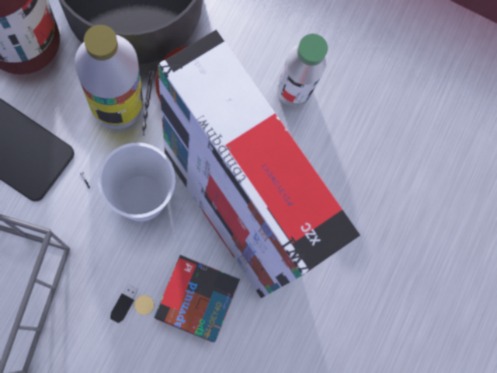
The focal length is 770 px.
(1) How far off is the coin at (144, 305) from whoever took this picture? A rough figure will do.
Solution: 851 mm
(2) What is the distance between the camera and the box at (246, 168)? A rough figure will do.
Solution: 587 mm
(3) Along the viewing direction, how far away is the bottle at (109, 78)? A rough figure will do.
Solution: 745 mm
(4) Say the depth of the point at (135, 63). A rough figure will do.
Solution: 764 mm
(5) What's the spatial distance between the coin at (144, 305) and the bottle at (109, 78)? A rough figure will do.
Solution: 258 mm
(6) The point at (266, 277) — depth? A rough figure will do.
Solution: 735 mm
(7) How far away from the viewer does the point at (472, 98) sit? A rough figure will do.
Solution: 936 mm
